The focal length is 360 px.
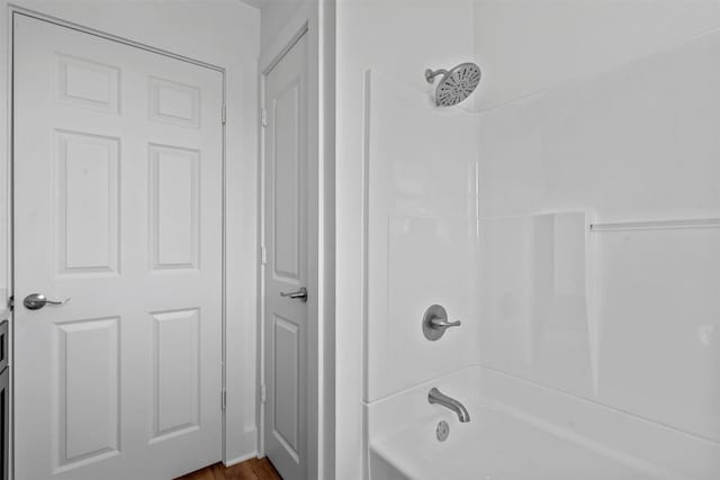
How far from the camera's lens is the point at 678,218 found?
3.38 feet

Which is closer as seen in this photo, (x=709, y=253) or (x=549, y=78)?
(x=709, y=253)

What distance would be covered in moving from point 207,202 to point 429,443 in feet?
4.74

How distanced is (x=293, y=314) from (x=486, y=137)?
1.15 m

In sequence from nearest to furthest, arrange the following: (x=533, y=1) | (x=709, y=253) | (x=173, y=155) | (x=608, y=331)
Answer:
(x=709, y=253) < (x=608, y=331) < (x=533, y=1) < (x=173, y=155)

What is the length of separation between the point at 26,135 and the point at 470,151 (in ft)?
5.81

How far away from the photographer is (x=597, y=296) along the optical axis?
1203 millimetres

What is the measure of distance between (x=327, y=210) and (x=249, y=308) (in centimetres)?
93

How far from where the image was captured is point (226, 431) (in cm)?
180

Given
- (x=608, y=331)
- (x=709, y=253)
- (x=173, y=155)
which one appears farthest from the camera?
(x=173, y=155)

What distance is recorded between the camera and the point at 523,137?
141 centimetres

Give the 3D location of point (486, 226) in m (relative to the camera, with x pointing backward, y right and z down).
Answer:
(-1.55, 0.55, -0.06)

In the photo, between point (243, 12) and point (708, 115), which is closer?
point (708, 115)

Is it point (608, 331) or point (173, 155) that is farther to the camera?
point (173, 155)

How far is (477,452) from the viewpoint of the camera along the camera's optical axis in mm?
1412

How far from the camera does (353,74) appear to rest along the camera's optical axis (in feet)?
4.03

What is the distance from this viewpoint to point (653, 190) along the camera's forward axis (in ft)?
3.57

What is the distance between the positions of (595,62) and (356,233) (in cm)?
101

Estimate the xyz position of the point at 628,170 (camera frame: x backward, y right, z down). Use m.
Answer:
(-1.14, 0.86, -0.22)

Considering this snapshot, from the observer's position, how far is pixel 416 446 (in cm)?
130

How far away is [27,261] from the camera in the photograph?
1.35 m

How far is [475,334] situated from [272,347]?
0.97 meters

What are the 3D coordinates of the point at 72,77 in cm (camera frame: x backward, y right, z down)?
(-143, -116, -66)
